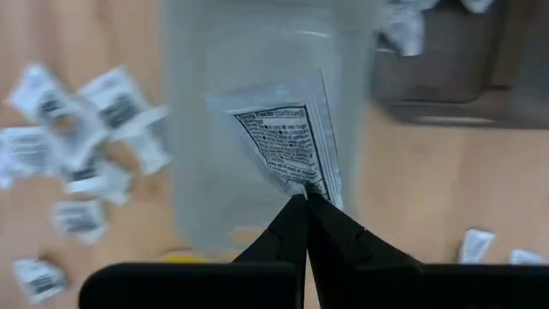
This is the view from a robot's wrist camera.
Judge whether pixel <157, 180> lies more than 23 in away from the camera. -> No.
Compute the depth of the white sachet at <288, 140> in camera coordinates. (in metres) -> I'd estimate 0.099 m.
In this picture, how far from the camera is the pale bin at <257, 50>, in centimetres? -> Roughly 25.0 cm from the viewpoint.
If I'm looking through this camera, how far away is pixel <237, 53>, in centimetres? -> I'd say 25.1 cm.
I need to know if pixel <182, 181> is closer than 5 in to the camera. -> No.
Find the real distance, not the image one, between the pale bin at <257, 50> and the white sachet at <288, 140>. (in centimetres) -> Roughly 17.6 cm.
